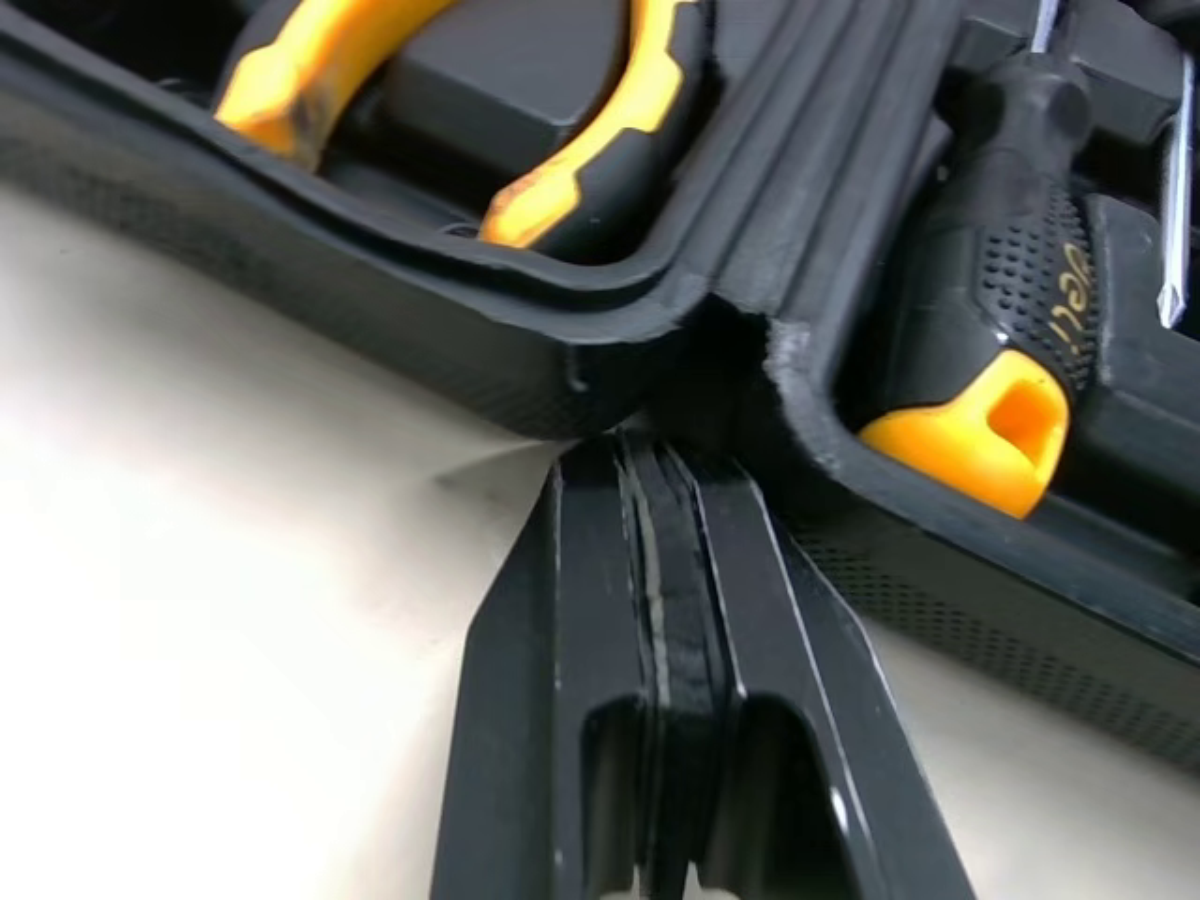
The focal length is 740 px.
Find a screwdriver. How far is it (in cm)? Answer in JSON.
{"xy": [985, 360], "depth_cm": 8.0}
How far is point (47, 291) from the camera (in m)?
0.098
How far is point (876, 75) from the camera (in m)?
0.098
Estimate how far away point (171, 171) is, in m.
0.070
